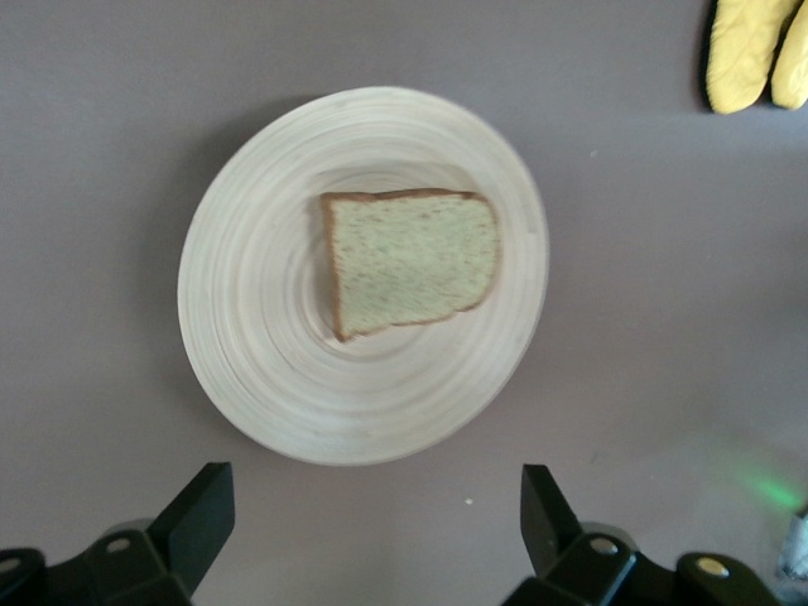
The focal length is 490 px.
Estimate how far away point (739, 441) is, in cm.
76.5
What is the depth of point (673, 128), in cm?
50.8
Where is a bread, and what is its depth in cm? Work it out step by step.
Location: (413, 253)
Endpoints: (331, 268), (498, 249)
Span in the image = sqrt((498 - 331)^2 + (268 - 249)^2) = 168 px
True span ≈ 14.2 cm
Depth = focal length * true span / span in the image = 490 * 14.2 / 168 = 41.4 cm
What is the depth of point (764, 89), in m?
0.543
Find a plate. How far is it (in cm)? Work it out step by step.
Location: (374, 398)
Endpoints: (362, 89), (362, 463)
Span in the image = 463 - 89 = 374 px
True span ≈ 30.7 cm
Depth = focal length * true span / span in the image = 490 * 30.7 / 374 = 40.2 cm
